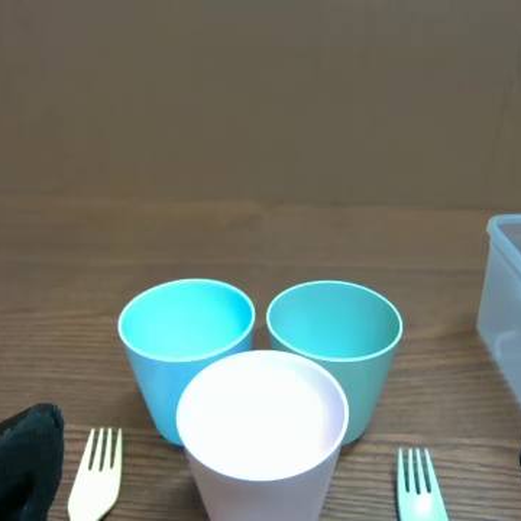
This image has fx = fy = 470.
**What's the left-right and up-down distance between where the gripper is pointing and the green fork at (418, 489), in centimeters? Round it. Don't use digits.**
Seven centimetres right / sixteen centimetres down

**aim check on the blue cup at (187, 320), tolerance 5 centimetres**
No

